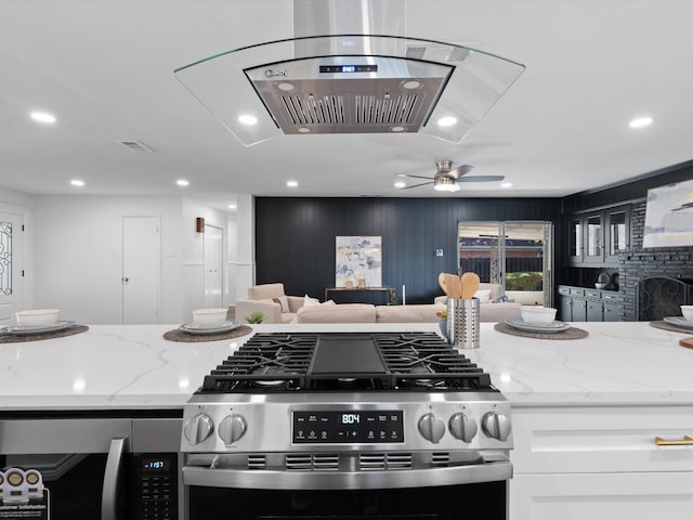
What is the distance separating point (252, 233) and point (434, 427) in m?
5.89

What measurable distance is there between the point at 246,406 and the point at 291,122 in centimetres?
97

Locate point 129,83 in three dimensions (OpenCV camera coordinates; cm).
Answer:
(-136, -110, 217)

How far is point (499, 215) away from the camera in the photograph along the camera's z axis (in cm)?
655

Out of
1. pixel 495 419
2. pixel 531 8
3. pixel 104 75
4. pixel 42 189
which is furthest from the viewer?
pixel 42 189

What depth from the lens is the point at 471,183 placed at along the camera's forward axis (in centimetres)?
512

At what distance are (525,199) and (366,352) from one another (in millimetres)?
6546

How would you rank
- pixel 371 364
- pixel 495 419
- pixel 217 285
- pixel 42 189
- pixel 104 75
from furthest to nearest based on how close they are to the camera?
pixel 217 285, pixel 42 189, pixel 104 75, pixel 371 364, pixel 495 419

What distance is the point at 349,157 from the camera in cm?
384

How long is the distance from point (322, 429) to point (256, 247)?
6049 millimetres

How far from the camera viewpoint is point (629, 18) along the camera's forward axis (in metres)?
1.56

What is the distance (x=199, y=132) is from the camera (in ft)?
10.0

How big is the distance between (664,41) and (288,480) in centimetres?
252

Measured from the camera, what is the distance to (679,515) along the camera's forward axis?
896 millimetres

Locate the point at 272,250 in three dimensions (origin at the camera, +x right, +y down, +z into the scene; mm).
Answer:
(-1407, -175, 6570)

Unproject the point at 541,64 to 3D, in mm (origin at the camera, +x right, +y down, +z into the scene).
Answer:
(1091, -1091, 1935)

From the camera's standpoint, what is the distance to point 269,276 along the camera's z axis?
21.6 feet

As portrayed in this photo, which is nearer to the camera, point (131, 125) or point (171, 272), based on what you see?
point (131, 125)

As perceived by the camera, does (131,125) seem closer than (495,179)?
Yes

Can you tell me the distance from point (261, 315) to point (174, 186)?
3.05m

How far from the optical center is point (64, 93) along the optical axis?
2.31 m

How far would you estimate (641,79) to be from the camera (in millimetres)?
2104

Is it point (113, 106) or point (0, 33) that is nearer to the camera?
point (0, 33)
